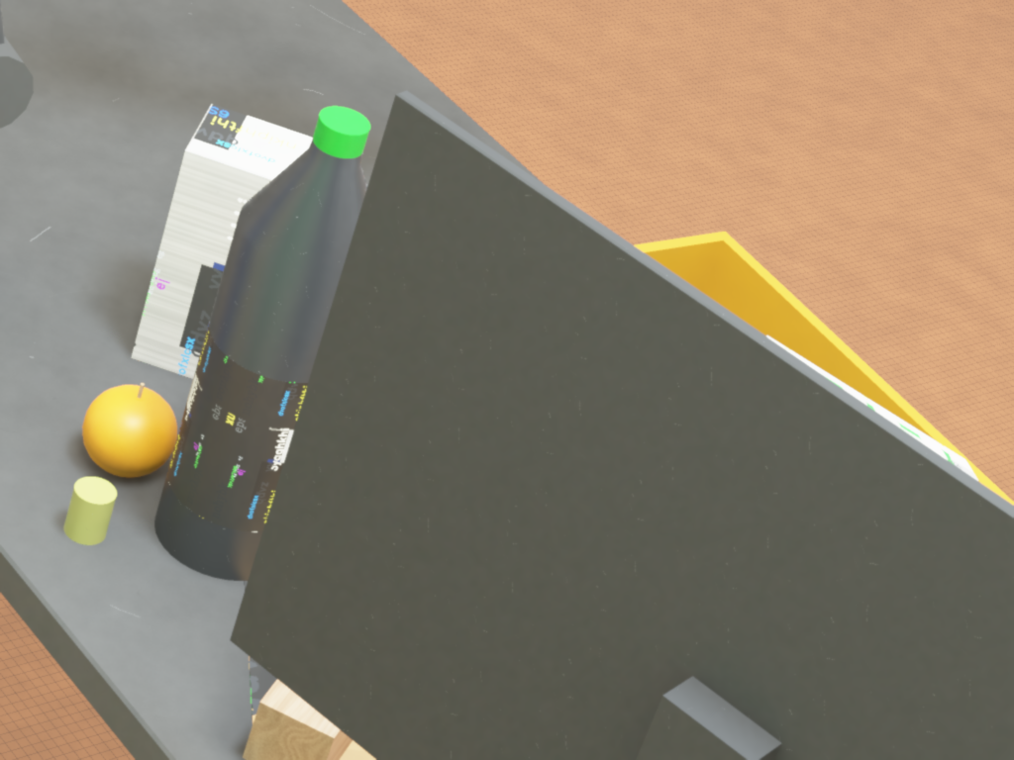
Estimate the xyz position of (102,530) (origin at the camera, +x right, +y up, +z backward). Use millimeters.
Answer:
(-249, -93, -1812)

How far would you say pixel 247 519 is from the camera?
5.892ft

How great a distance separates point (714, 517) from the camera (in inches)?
54.31

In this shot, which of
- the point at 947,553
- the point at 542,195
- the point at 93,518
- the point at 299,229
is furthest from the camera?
the point at 93,518

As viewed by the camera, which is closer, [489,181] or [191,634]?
[489,181]

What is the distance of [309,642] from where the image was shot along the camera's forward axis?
1.579 m

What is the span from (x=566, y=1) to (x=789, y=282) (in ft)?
2.417

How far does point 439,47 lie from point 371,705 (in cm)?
281.4

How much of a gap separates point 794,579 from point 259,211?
482mm

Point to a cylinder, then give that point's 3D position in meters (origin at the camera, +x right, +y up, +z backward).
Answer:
(90,511), at (-0.254, -0.080, -1.797)

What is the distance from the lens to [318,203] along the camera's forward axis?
5.547 ft

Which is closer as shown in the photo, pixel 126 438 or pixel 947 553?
pixel 947 553

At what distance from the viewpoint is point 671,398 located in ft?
4.509

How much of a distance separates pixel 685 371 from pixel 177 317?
2.195 feet

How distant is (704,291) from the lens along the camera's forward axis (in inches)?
79.24

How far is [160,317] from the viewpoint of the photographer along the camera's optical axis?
196.3 centimetres

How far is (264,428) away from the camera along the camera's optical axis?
5.765 feet

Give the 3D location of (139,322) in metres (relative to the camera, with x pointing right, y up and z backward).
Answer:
(-0.252, 0.040, -2.022)
